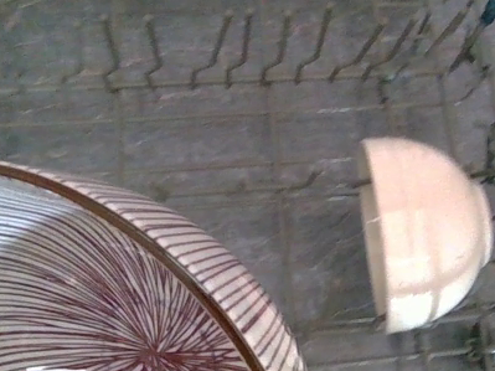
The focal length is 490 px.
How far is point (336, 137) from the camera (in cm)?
39.6
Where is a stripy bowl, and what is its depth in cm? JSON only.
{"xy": [92, 334], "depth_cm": 12.5}
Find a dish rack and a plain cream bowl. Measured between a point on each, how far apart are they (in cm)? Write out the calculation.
Dish rack: at (216, 84), depth ~ 39.4 cm
Plain cream bowl: at (428, 228), depth ~ 23.9 cm
Gap in the image plane ~ 18.4 cm
Depth gap = 39.4 - 23.9 = 15.5 cm
Distance = sqrt(gap in the image plane**2 + depth gap**2) = sqrt(18.4**2 + 15.5**2) = 24.1 cm
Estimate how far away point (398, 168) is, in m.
0.251
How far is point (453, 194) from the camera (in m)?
0.250
